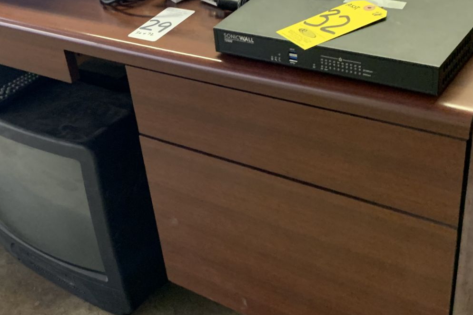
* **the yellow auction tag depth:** 3.5 feet
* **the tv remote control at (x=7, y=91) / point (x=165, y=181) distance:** 1.4 feet
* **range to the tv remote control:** 5.3 feet
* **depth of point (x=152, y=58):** 3.9 feet
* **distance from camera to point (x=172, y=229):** 4.6 feet
